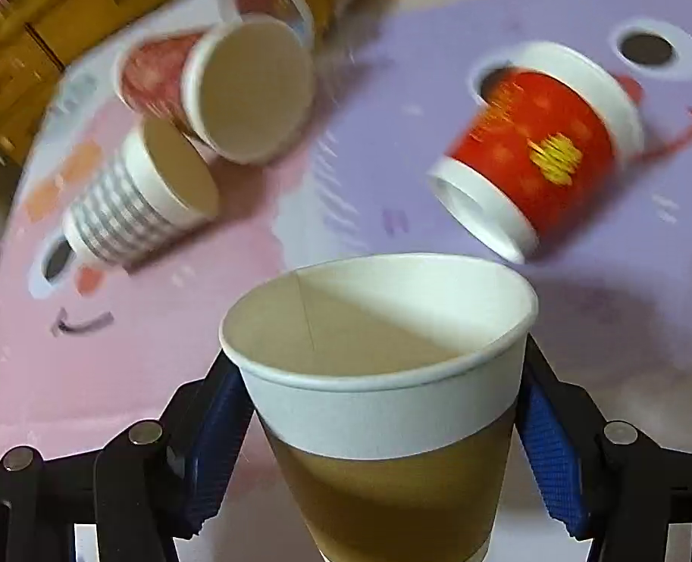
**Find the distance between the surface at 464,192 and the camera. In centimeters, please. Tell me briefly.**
Close to 17.7 cm.

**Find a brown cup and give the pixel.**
385,435

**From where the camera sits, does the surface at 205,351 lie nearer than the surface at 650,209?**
No.

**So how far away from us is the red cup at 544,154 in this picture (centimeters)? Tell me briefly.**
Roughly 17.1 cm from the viewpoint.

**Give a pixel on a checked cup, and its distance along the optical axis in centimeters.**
135,207, 25.1 cm

